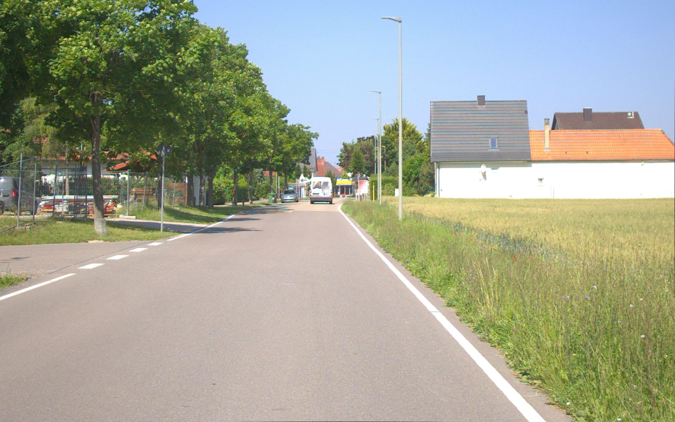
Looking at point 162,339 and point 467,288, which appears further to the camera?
point 467,288

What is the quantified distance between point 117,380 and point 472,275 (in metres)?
6.75

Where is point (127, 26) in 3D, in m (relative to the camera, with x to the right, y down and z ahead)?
(-6.15, -5.29, 35.63)

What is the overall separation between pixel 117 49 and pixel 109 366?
85.4 feet

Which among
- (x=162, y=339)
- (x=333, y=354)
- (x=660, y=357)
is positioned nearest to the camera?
(x=660, y=357)

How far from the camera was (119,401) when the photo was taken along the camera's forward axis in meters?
8.49

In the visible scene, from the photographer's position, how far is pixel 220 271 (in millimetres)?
21617

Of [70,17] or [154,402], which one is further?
[70,17]

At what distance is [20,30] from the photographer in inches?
1332

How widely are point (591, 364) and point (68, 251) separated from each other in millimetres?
19790

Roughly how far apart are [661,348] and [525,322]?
3.82m

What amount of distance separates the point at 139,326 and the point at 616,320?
5.98 m

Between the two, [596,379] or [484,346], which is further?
[484,346]

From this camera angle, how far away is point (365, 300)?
16087 millimetres

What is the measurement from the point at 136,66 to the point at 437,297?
2488 cm

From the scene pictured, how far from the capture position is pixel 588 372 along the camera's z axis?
8.56m

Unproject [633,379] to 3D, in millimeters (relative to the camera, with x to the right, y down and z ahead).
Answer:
(1970, 1133, 7950)

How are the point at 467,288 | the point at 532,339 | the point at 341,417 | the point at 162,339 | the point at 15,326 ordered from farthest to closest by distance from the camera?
1. the point at 467,288
2. the point at 15,326
3. the point at 162,339
4. the point at 532,339
5. the point at 341,417

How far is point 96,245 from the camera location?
29.8 m

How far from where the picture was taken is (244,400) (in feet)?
28.7

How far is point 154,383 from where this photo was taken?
30.4 feet

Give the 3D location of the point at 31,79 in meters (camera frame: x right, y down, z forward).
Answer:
(-9.71, -4.03, 38.46)

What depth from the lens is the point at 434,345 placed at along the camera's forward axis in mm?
11516
